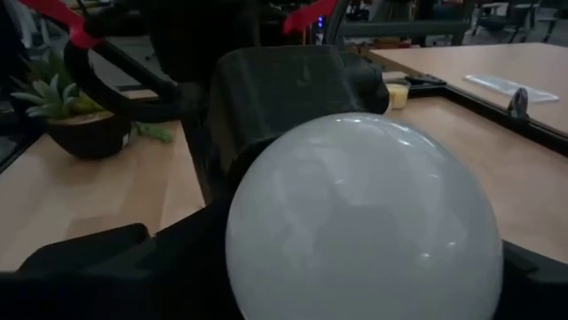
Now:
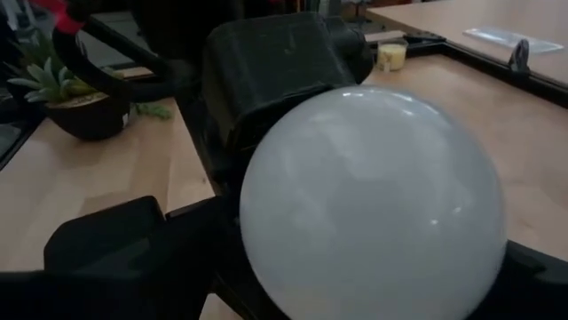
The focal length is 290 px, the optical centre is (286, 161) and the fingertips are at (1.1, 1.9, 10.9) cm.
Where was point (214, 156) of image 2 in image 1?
[213, 184]
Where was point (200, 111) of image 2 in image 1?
[204, 136]
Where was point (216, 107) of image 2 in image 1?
[221, 134]
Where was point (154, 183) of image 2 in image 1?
[147, 209]
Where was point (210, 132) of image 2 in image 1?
[212, 160]
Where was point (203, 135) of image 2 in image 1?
[205, 162]
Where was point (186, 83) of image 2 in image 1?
[194, 106]
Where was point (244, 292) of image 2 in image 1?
out of view
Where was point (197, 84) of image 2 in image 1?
[203, 109]
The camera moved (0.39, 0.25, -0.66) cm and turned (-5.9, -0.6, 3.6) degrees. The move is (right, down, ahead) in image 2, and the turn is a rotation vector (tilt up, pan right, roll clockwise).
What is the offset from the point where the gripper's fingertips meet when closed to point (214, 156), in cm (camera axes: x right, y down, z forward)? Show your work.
Same point in image 1: (213, 184)
Lens distortion: small
With the camera's turn undone = (213, 184) rotated by (5.9, 0.6, -3.6) degrees = (217, 158)
Shift in x = 217 - 214 = 3 px, too small to triangulate
Estimated depth ~ 13.2 cm
Right of the camera = (x - centre x) * depth / focal length = (214 - 286) * 13.2 / 290 = -3.3 cm
Down from the camera = (y - centre y) * depth / focal length = (156 - 161) * 13.2 / 290 = -0.2 cm
Offset = (right, down, depth) - fingertips = (-3.3, -0.2, 13.2) - (1.1, 1.9, 10.9) = (-4.4, -2.1, 2.3) cm
Between the fingers? no
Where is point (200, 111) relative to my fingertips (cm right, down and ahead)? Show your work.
Same point in image 1: (204, 136)
Lens distortion: small
With the camera's turn undone = (204, 136) rotated by (5.9, 0.6, -3.6) degrees = (204, 111)
Shift in x = 204 - 200 = 4 px, too small to triangulate
Estimated depth ~ 14.3 cm
Right of the camera = (x - centre x) * depth / focal length = (200 - 286) * 14.3 / 290 = -4.2 cm
Down from the camera = (y - centre y) * depth / focal length = (111 - 161) * 14.3 / 290 = -2.5 cm
Offset = (right, down, depth) - fingertips = (-4.2, -2.5, 14.3) - (1.1, 1.9, 10.9) = (-5.3, -4.4, 3.4) cm
Between the fingers? no
